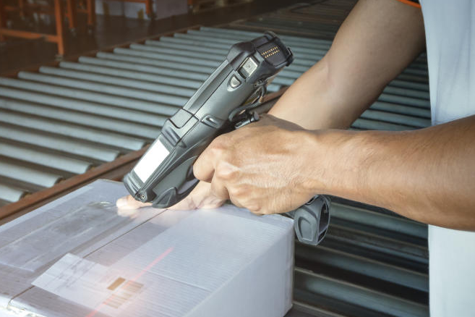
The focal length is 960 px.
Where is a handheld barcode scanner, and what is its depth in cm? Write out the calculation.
Pixel: (217, 120)
Edge pixels: (165, 207), (280, 40)
Apparent size = √((280 − 165)² + (207 − 40)²) = 203 px
Real size ≈ 17.5 cm
Depth = focal length × real size / apparent size = 960 × 17.5 / 203 = 82.8 cm
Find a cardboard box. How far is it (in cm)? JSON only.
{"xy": [101, 310], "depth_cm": 76.3}
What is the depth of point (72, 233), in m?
0.880
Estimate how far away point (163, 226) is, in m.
0.886
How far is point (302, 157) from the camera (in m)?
0.782
